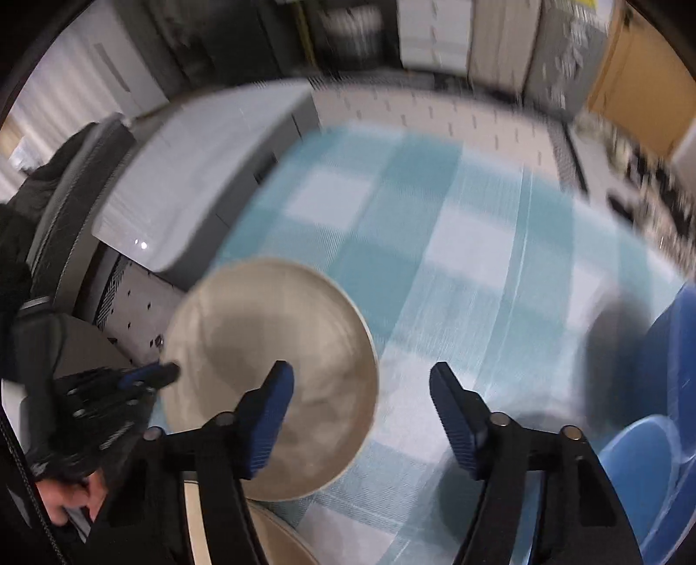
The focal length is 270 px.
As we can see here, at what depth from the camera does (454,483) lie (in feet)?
0.548

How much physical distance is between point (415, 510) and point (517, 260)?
0.780ft

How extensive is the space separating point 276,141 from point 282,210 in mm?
355

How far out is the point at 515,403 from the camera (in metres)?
0.181

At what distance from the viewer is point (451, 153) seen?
0.876ft

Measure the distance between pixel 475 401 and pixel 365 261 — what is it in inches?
6.71

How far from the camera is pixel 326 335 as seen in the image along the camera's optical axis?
207 mm

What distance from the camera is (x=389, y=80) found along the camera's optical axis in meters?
1.059

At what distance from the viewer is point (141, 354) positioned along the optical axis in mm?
720

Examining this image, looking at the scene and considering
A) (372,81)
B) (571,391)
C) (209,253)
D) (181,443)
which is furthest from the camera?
(372,81)

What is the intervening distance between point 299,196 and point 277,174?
0.054 meters

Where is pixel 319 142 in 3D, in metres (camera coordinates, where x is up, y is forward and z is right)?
(0.202, 0.294, -0.051)

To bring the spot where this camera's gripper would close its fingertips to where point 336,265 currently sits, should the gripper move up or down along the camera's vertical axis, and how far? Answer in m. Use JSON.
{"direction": "up", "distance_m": 0.068}

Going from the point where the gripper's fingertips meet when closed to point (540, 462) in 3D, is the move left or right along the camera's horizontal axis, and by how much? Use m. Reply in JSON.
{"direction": "right", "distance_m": 0.057}

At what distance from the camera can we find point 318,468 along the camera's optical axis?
173 millimetres

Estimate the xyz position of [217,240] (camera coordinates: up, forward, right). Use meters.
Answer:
(0.116, 0.448, -0.271)

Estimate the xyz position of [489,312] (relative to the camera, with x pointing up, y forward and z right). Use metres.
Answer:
(-0.009, 0.208, 0.110)

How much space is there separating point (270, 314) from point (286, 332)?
0.021m

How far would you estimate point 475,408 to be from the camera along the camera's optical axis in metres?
0.080

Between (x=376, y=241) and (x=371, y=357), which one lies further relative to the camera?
(x=376, y=241)

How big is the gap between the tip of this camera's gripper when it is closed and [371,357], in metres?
0.057

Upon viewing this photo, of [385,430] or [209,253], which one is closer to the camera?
[385,430]

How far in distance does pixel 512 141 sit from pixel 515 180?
3.032ft

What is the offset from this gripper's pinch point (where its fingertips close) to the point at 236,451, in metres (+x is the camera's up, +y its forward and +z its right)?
(-0.009, -0.064, -0.038)

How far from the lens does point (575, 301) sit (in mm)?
199

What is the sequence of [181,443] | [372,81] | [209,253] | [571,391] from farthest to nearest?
[372,81] → [209,253] → [571,391] → [181,443]

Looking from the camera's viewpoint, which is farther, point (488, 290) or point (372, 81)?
point (372, 81)
